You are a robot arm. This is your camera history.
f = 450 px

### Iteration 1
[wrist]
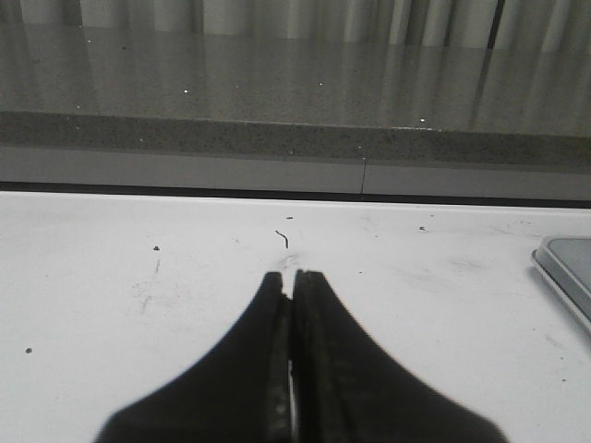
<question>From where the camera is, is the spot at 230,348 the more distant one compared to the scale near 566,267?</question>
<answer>no</answer>

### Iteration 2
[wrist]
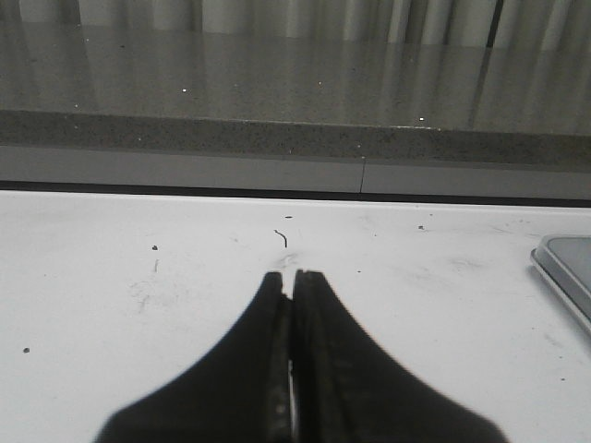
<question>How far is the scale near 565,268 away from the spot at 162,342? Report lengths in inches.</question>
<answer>About 13.0in apart.</answer>
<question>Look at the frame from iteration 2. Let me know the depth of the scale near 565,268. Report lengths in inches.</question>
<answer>Maybe 15.0in.</answer>
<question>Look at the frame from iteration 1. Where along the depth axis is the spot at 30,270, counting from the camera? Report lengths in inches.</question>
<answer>15.9in, roughly.</answer>
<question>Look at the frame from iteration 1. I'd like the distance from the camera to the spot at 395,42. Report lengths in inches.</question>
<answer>Roughly 42.5in from the viewpoint.</answer>
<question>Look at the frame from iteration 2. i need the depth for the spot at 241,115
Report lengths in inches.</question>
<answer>20.5in, roughly.</answer>
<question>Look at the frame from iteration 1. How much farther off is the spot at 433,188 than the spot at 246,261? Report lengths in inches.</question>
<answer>The spot at 433,188 is farther by 4.8in.</answer>
